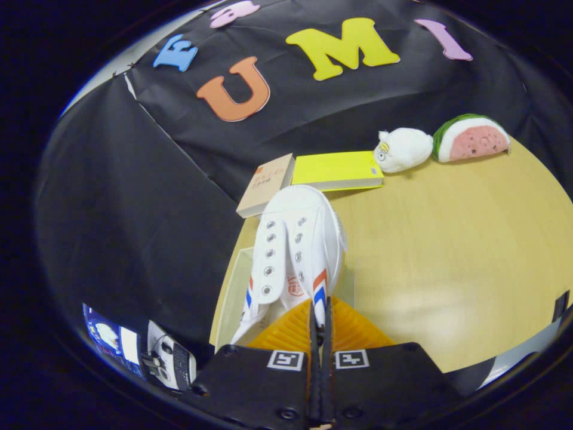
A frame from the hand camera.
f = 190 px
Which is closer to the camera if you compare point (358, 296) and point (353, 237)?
point (358, 296)
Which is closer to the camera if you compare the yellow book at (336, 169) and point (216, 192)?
yellow book at (336, 169)
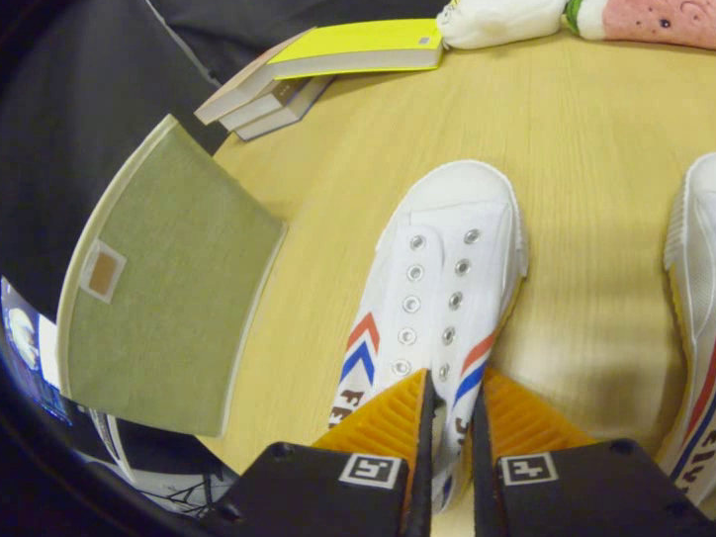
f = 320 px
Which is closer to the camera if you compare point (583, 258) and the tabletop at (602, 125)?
point (583, 258)
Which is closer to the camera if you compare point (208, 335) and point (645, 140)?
point (645, 140)
